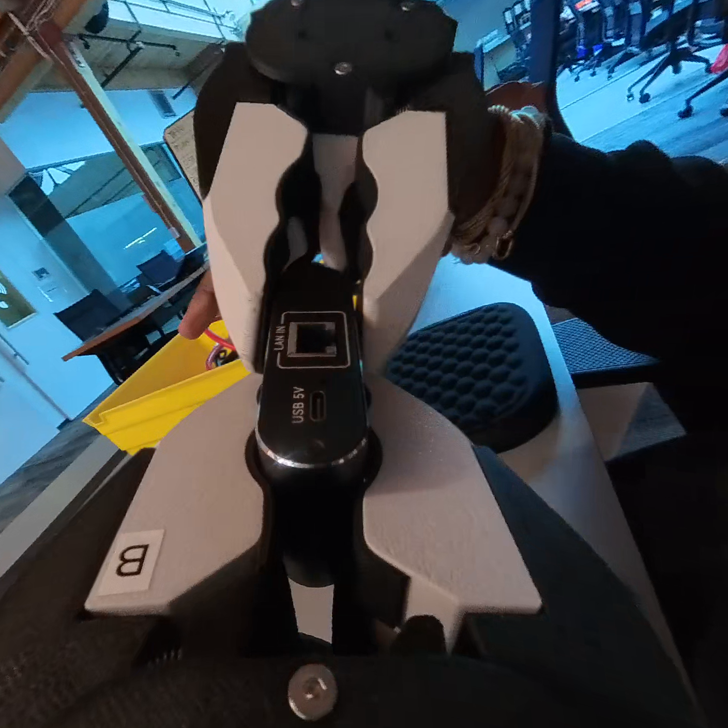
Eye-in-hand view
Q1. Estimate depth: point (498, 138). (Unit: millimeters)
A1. Roughly 232 mm from the viewpoint.

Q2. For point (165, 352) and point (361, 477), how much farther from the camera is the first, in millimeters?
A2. by 435 mm

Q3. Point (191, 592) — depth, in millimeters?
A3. I'd estimate 58 mm.

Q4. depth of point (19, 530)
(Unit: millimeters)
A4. About 511 mm.

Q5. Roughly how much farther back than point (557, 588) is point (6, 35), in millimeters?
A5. About 3704 mm further away.

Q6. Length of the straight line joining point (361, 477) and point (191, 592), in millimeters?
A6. Roughly 38 mm.

